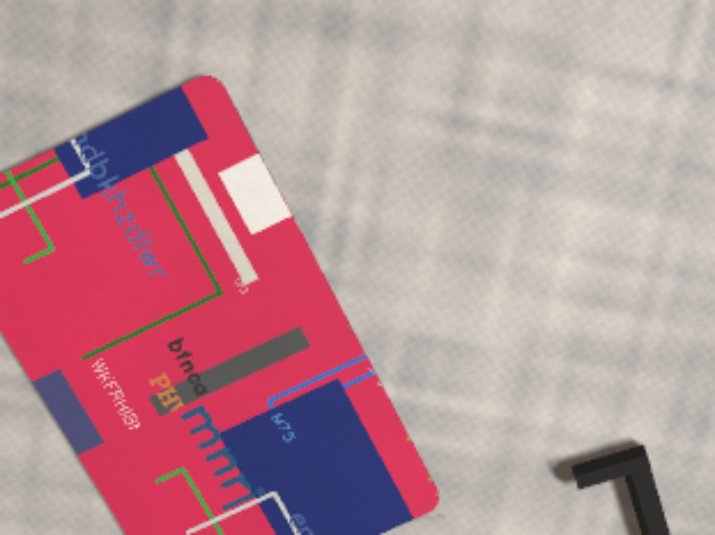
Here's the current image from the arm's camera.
> Give me the depth of the hex key at (647, 517). Give it in centimeters. Round it. Return JSON.
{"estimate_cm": 23}
> Distance of the hex key at (647, 517) relative to the card at (189, 347)? Give it in centimeters. Round it. Return JSON.
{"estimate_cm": 9}
> Distance from camera to the card at (189, 347): does it exceed 50cm? Return JSON.
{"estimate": false}
> What's the range from the camera to the surface at (700, 400)? Give it in centimeters. Round it. Return JSON.
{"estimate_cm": 23}
